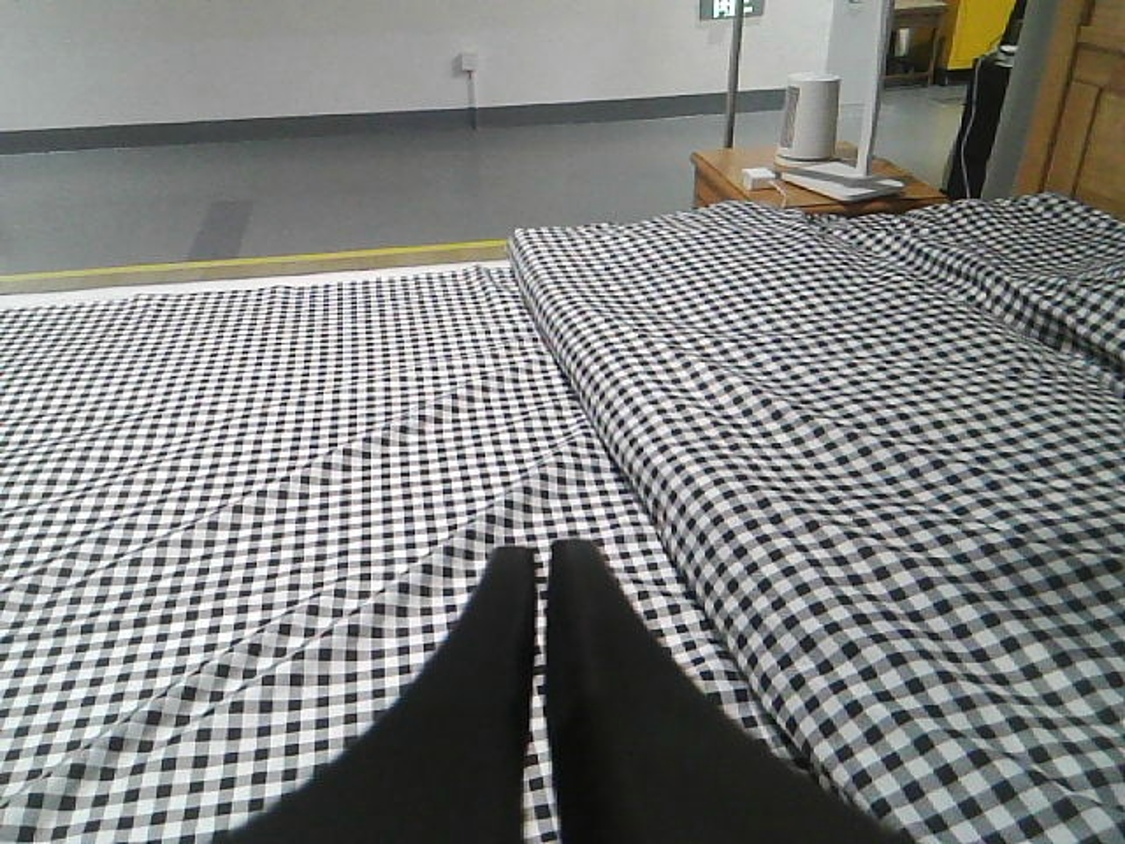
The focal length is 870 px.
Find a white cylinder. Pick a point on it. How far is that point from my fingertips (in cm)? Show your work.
Where the fingertips would meet: pixel (548, 600), depth ≈ 12.0 cm
White cylinder: pixel (811, 92), depth ≈ 191.6 cm
Ahead = object depth - fingertip depth = 191.6 - 12.0 = 179.6 cm
Right of the fingertips ≈ 57.7 cm
Down from the fingertips ≈ -66.4 cm
Total distance = sqrt(ahead^2 + right^2 + down^2) = sqrt(179.6^2 + 57.7^2 + (-66.4)^2) = 200.0 cm
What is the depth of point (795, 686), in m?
0.592
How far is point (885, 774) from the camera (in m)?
0.515
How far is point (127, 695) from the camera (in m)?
0.666
